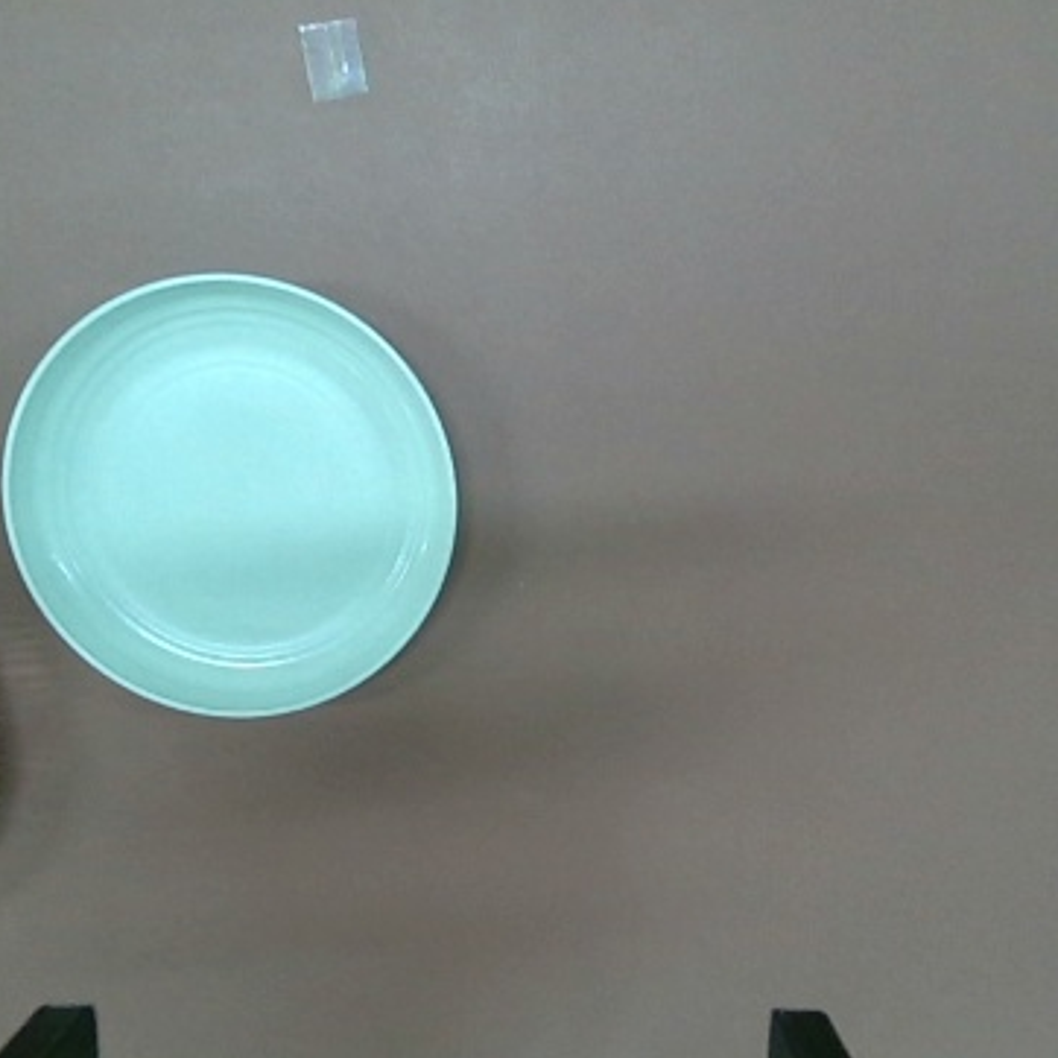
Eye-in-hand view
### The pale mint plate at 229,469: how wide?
19.4cm

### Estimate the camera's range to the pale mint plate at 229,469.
50.8cm

